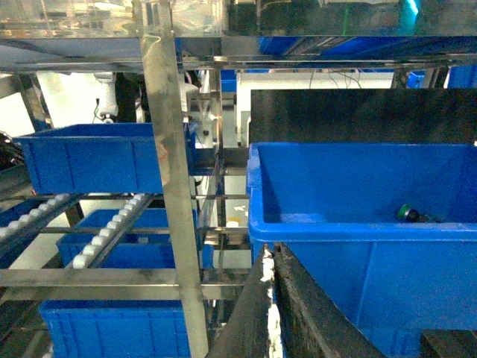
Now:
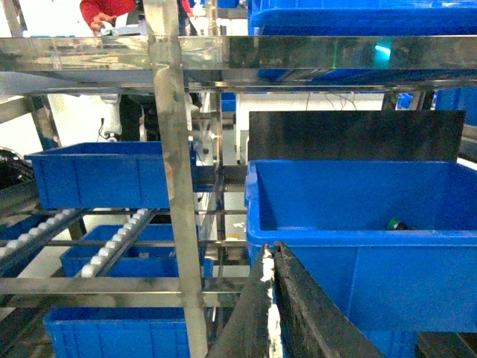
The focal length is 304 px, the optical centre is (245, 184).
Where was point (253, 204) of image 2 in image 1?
[255, 192]
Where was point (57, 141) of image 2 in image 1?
[50, 123]
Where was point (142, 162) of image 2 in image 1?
[138, 144]
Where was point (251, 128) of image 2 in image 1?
[253, 108]
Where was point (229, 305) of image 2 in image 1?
[230, 297]
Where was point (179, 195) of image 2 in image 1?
[174, 182]
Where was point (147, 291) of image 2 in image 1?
[144, 283]
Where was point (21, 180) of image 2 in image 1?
[14, 163]
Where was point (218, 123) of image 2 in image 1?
[218, 103]
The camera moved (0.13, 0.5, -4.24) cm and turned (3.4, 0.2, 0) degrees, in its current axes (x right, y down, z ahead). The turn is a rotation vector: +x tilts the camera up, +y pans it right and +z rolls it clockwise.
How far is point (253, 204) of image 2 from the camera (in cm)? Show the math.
In image 1: (255, 192)
Lens distortion: small
Corrected for the turn = (255, 192) rotated by (-3.4, -0.2, 0) degrees = (254, 210)
Disparity in y = 210 − 204 = 6 px, too small to triangulate
Estimated depth ≈ 45.0 cm
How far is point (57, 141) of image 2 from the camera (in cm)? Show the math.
In image 1: (50, 123)
Lens distortion: small
Corrected for the turn = (50, 123) rotated by (-3.4, -0.2, 0) degrees = (50, 141)
Disparity in x = 50 − 57 = -7 px, too small to triangulate
Estimated depth ≈ 113.7 cm
